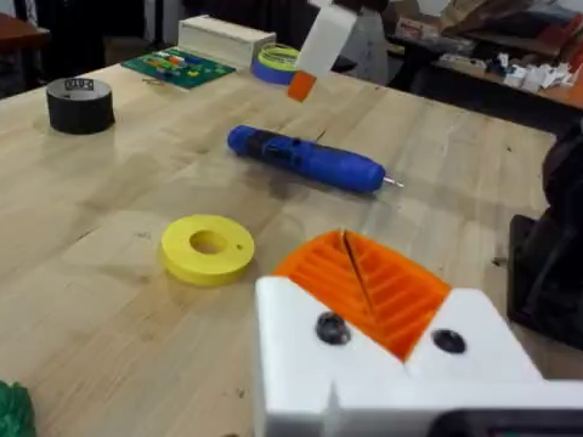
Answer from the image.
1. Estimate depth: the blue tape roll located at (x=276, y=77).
around 86.3cm
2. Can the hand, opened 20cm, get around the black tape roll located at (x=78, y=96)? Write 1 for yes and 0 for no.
1
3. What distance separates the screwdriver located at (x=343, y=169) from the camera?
around 54.1cm
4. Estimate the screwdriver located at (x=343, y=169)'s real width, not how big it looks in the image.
around 4.3cm
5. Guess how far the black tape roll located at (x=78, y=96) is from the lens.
around 58.9cm
